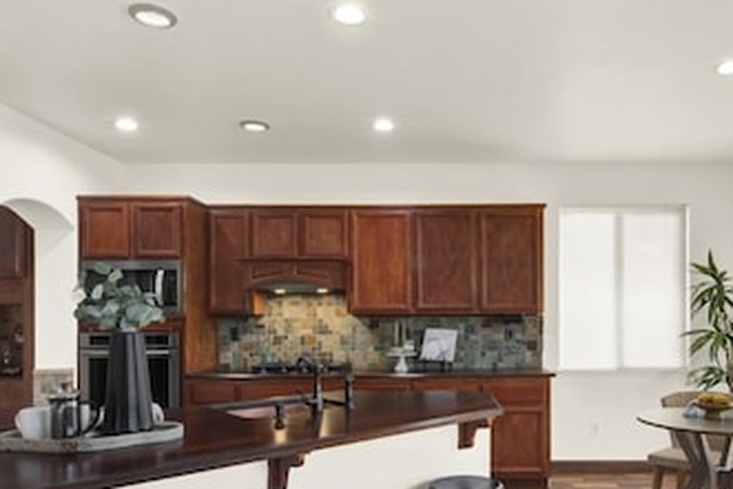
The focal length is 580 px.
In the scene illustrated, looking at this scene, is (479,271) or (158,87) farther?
(479,271)

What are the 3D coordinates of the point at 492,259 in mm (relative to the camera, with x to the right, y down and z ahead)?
(1080, 147, 4788)

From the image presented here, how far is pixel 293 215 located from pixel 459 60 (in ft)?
7.47

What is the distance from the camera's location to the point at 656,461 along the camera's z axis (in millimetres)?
3301

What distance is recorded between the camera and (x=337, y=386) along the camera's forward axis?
4591 mm

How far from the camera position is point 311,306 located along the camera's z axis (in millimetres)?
5235

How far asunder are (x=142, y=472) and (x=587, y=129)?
12.0 feet

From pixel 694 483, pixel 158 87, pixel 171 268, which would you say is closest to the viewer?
pixel 694 483

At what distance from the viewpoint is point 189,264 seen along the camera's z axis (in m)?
4.82

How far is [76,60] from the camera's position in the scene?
11.5 ft

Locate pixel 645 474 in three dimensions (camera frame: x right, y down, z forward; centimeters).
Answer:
(241, 198, 450)

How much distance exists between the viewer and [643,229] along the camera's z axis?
16.2ft

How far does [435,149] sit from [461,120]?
0.72 m

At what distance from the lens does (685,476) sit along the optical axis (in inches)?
132

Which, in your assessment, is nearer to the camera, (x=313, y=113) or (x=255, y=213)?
(x=313, y=113)

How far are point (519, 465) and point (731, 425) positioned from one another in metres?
1.93

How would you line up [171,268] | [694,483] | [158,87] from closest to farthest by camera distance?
[694,483] < [158,87] < [171,268]

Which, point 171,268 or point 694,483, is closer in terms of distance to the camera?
point 694,483

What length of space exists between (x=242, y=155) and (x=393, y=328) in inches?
76.4

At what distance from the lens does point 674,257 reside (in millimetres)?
4847

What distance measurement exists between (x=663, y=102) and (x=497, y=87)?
1.12m

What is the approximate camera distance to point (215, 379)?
15.5 ft

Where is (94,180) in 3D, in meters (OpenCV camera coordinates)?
(-2.13, -0.46, 5.13)
